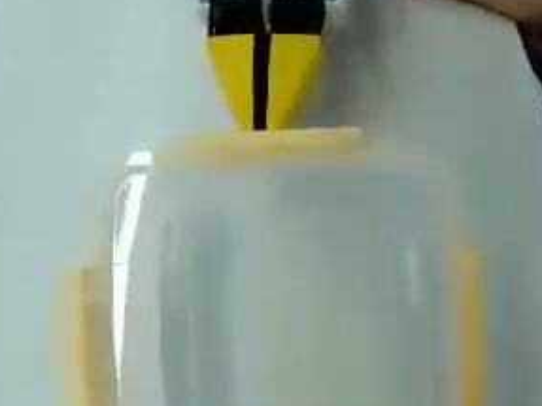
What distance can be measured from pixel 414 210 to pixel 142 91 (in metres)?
0.178

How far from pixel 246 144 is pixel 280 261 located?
6.9cm

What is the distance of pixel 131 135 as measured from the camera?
0.227 metres

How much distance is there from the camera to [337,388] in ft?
0.612

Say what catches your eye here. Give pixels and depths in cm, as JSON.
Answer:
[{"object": "box", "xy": [286, 312], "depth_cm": 19.8}]

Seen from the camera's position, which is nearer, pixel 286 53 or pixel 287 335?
pixel 286 53

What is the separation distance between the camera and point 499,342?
7.51 inches

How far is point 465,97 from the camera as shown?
0.235 meters

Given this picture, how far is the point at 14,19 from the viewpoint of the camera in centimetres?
26.2

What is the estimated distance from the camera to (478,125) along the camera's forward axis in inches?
9.01

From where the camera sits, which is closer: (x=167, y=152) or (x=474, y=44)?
(x=167, y=152)

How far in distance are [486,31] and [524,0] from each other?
0.051 m

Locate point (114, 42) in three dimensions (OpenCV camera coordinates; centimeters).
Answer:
(-10.9, -11.4, 24.8)

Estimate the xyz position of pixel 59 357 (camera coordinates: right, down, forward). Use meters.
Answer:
(-0.121, 0.084, 0.191)

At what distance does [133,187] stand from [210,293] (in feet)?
0.245

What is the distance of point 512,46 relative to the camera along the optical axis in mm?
251

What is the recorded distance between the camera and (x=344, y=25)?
0.250 meters

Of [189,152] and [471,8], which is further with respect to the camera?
[471,8]
